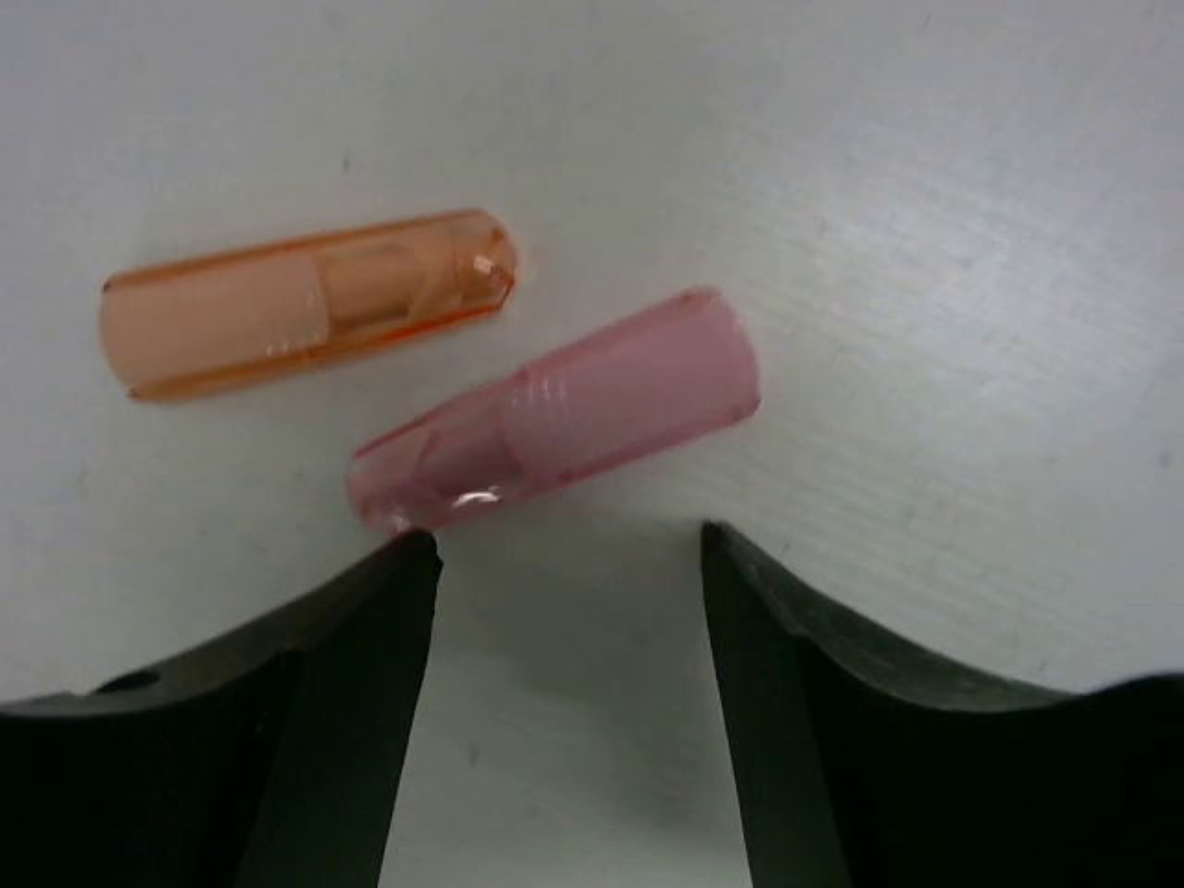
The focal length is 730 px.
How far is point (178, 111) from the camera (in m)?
0.150
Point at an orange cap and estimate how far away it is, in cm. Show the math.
Location: (204, 324)
Opposite edges: (105, 344), (515, 263)
Size in pixels = √((515 - 105)² + (344 - 263)²) = 418 px
Real size ≈ 8.4 cm
Distance = focal length × real size / size in pixels = 730 × 8.4 / 418 = 14.7 cm
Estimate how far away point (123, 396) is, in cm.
15.9
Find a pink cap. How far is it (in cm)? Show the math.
Location: (663, 378)
Opposite edges: (359, 516), (748, 339)
Size in pixels = √((748 - 359)² + (516 - 339)²) = 427 px
Real size ≈ 8.6 cm
Distance = focal length × real size / size in pixels = 730 × 8.6 / 427 = 14.7 cm
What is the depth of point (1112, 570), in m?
0.144
